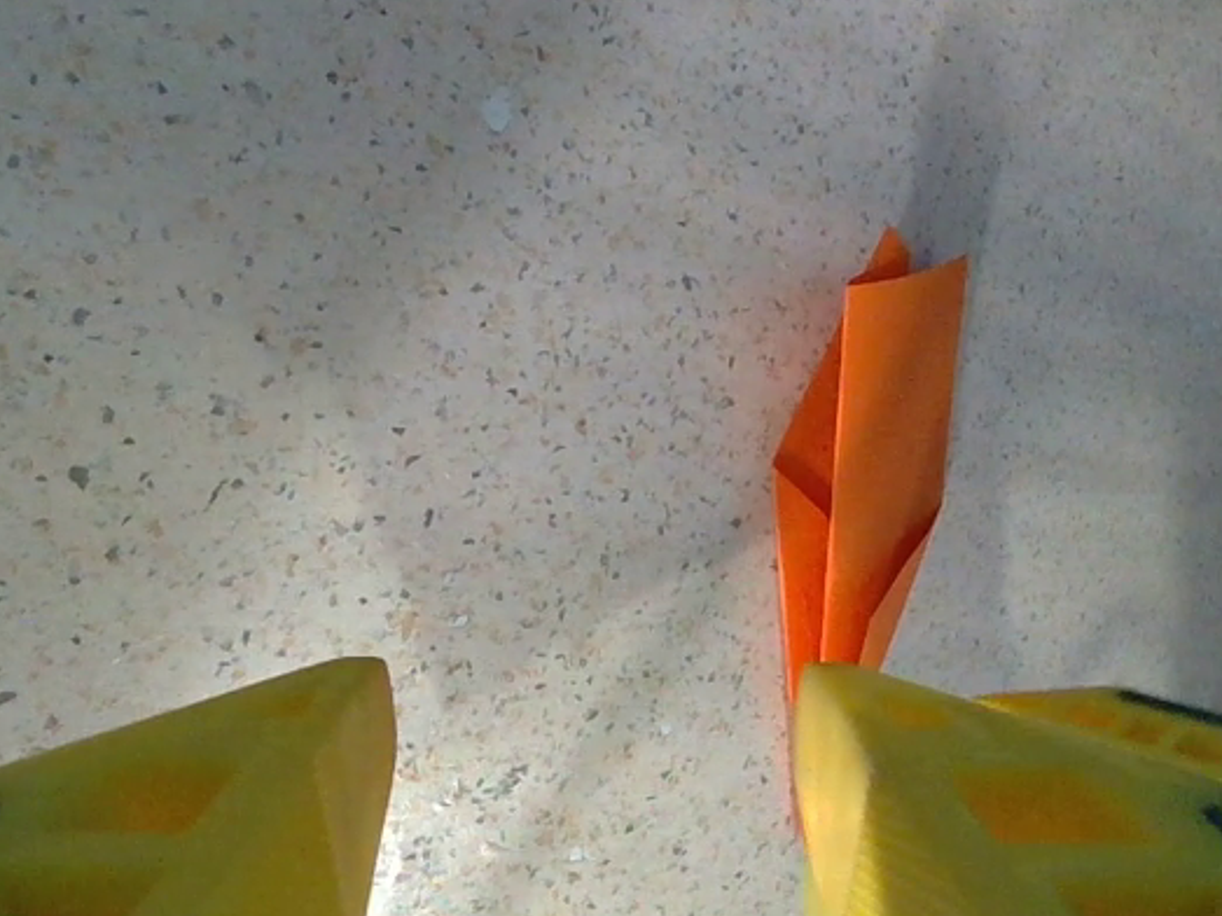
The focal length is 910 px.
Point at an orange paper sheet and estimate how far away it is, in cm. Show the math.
Location: (863, 456)
Opposite edges: (787, 683), (931, 268)
Size in pixels = √((931 - 787)² + (683 - 268)²) = 439 px
Actual size ≈ 14.6 cm
Distance from the camera = focal length · actual size / size in pixels = 910 · 14.6 / 439 = 30.3 cm
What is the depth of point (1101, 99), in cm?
40.1
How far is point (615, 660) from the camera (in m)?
0.247
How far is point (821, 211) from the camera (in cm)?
28.6
